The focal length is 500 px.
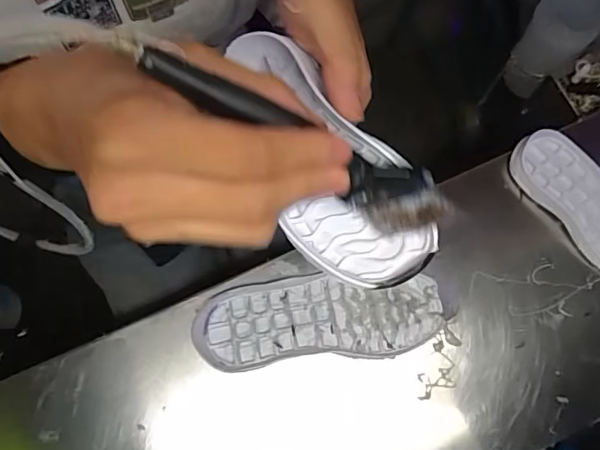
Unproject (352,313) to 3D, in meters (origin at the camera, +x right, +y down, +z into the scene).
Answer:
(0.046, 0.078, 0.439)

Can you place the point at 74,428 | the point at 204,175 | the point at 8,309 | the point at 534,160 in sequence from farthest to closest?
the point at 8,309, the point at 534,160, the point at 74,428, the point at 204,175

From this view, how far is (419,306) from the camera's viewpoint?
1.447ft

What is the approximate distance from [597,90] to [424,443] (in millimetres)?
423

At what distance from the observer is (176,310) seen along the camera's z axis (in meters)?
0.44

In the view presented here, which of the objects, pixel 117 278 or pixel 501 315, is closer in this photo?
pixel 501 315

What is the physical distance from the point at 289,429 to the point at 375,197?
276mm

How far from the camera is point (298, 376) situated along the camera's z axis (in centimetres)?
44.4

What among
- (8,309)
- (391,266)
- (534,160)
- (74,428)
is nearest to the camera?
(391,266)

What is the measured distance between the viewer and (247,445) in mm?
427

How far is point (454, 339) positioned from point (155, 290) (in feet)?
1.15

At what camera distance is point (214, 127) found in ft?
0.58

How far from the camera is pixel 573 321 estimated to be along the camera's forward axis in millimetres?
448

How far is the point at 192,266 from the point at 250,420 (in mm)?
209

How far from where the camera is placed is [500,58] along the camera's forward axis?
935mm

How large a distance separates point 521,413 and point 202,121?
39.4cm

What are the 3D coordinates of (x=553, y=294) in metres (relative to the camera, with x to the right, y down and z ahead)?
(0.230, 0.063, 0.452)

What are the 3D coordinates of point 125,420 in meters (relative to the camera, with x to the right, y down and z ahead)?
(-0.148, 0.166, 0.423)

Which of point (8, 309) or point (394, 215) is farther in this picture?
point (8, 309)

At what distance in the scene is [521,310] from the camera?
0.45 metres

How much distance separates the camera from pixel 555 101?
0.57 meters

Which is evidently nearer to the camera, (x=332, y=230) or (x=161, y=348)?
(x=332, y=230)

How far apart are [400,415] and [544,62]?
0.44 metres
